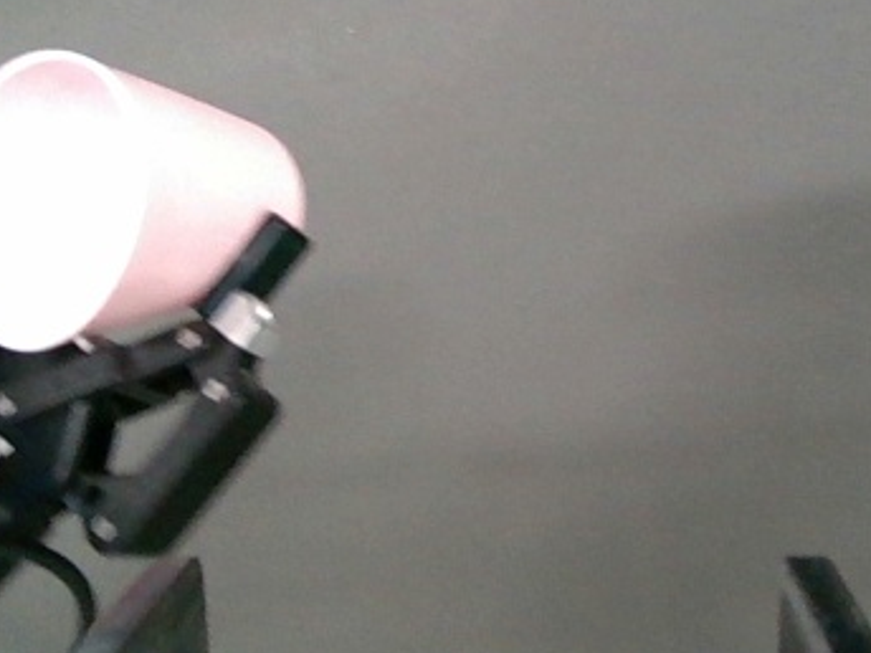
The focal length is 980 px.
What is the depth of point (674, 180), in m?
0.627
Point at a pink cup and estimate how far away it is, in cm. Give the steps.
Position in the image: (102, 206)
Edges: (62, 346), (162, 86)
Apparent span = √((162 − 62)² + (346 − 86)²) = 279 px
Actual span ≈ 8.0 cm
Distance from the camera = focal length × actual span / apparent span = 980 × 8.0 / 279 = 28.1 cm
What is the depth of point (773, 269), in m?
0.618
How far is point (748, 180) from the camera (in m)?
0.614
